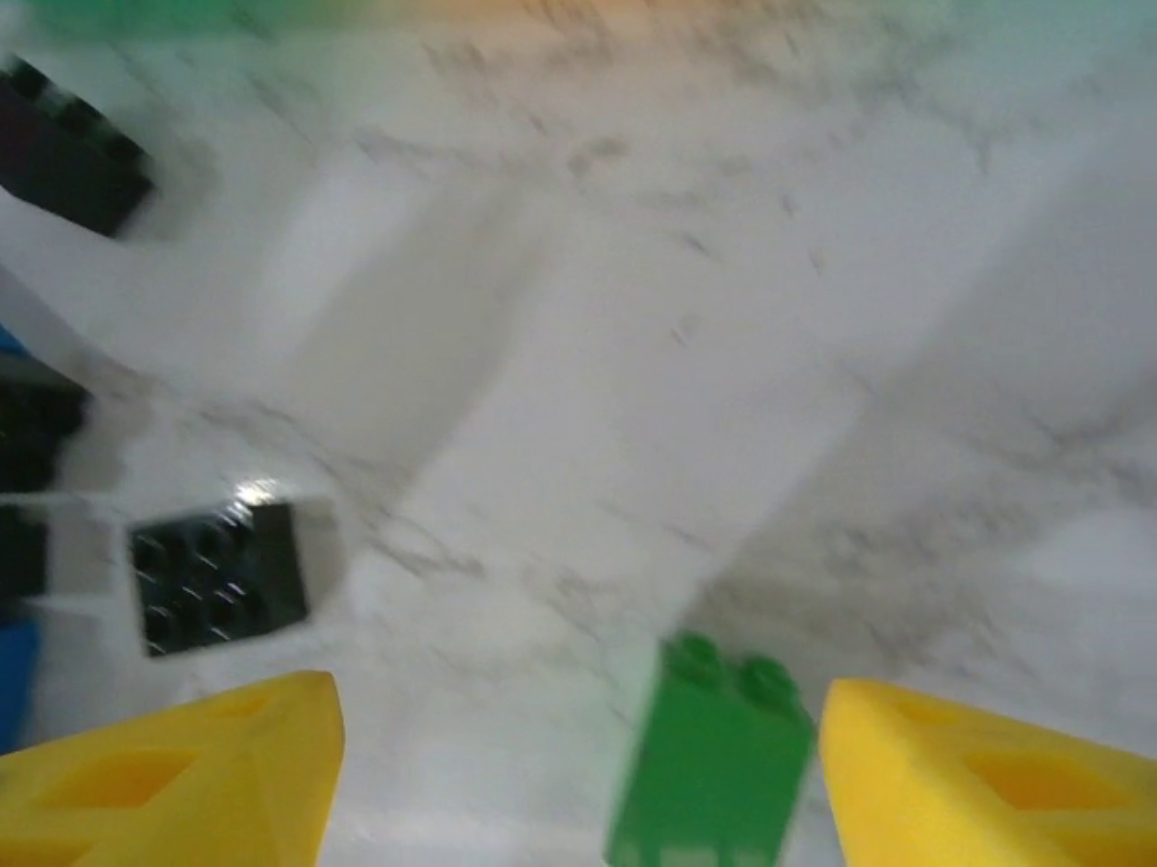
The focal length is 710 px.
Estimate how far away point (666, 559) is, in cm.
16.9
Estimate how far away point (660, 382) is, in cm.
17.1
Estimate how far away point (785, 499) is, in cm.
16.7
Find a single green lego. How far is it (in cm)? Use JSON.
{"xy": [714, 777], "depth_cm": 13.5}
